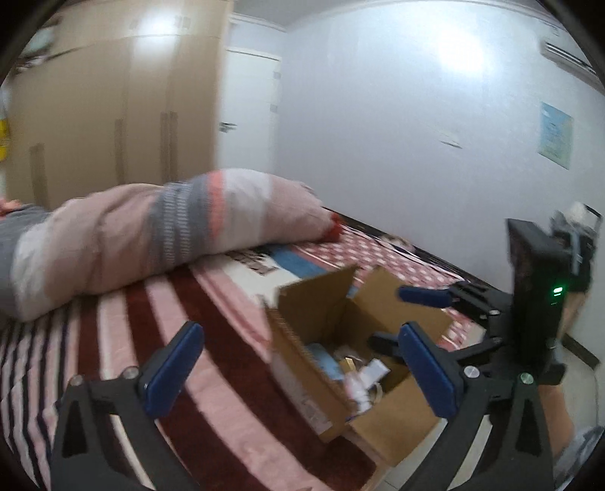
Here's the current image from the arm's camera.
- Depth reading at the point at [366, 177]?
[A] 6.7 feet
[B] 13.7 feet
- A
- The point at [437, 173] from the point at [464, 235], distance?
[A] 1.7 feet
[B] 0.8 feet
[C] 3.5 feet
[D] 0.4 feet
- A
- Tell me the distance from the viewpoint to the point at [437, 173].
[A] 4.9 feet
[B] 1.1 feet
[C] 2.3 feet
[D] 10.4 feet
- A
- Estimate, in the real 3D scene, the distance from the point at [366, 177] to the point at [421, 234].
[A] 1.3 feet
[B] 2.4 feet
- B
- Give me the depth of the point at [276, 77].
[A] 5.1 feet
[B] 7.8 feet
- B
